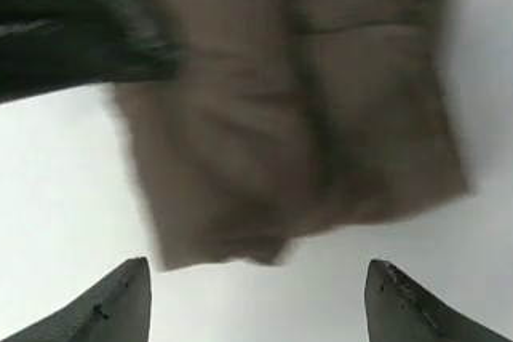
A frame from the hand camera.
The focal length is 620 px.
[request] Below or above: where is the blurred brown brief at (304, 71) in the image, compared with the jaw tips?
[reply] above
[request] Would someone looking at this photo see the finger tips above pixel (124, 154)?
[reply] no
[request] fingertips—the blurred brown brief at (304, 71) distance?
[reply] approximately 7.4 cm
